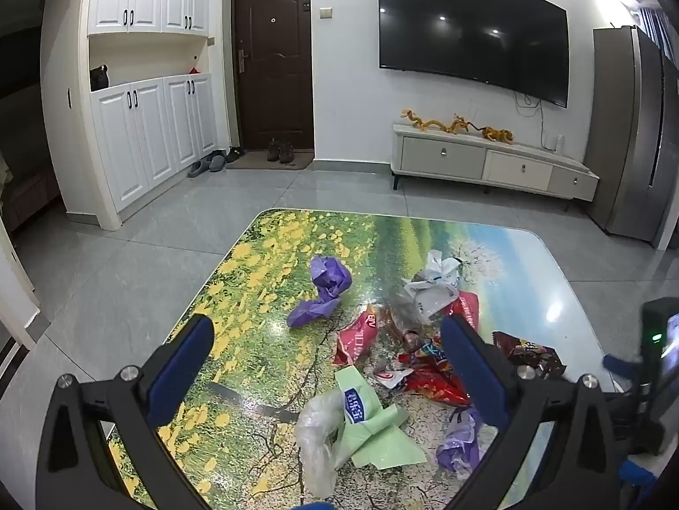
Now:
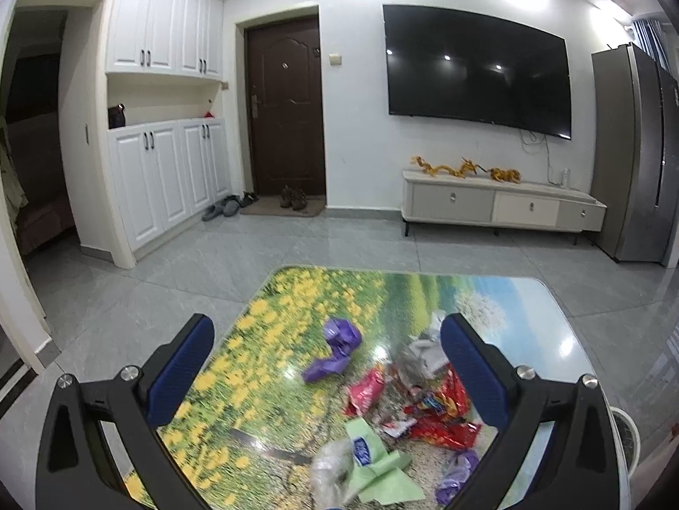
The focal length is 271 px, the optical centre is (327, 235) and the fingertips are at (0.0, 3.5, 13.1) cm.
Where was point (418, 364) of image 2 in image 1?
[413, 308]
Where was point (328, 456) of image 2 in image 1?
[317, 412]
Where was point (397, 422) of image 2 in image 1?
[392, 372]
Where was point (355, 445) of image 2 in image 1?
[347, 398]
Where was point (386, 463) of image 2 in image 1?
[382, 420]
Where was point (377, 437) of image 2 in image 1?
[371, 390]
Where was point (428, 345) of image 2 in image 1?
[424, 286]
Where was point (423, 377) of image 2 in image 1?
[419, 323]
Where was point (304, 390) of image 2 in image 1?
[289, 337]
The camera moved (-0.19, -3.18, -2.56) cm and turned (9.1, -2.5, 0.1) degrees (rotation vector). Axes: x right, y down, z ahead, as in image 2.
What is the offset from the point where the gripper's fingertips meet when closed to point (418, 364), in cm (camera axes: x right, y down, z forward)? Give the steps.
In image 1: (413, 308)
Lens distortion: too large to triangulate
Estimated depth ≈ 29.2 cm
Right of the camera ≈ 11.1 cm
Down from the camera ≈ 15.7 cm
Offset = (right, down, depth) − fingertips = (11.1, 15.7, 29.2) − (0.0, 3.5, 13.1) = (11.1, 12.2, 16.1) cm
Between the fingers? no
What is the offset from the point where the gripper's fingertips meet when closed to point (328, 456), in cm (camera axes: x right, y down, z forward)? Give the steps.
In image 1: (317, 412)
Lens distortion: too large to triangulate
Estimated depth ≈ 19.1 cm
Right of the camera ≈ 0.1 cm
Down from the camera ≈ 20.7 cm
Offset = (right, down, depth) − fingertips = (0.1, 20.7, 19.1) − (0.0, 3.5, 13.1) = (0.1, 17.2, 6.0) cm
Between the fingers? no
